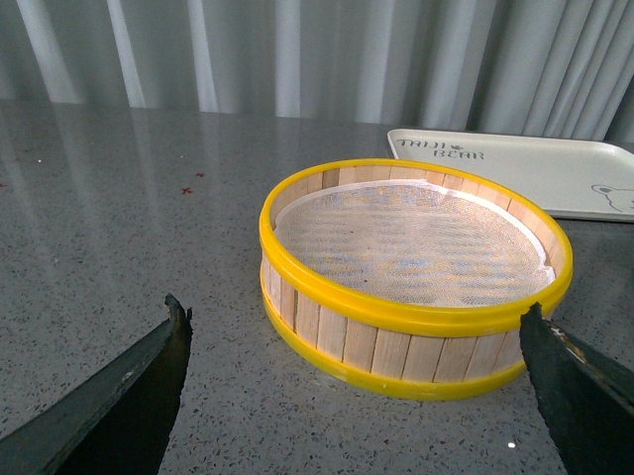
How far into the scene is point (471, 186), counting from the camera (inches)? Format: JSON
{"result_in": 14.2}
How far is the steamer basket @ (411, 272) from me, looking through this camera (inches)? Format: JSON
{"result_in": 11.5}
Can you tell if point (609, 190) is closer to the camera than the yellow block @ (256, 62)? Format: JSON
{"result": null}
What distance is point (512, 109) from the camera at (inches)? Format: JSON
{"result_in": 27.7}
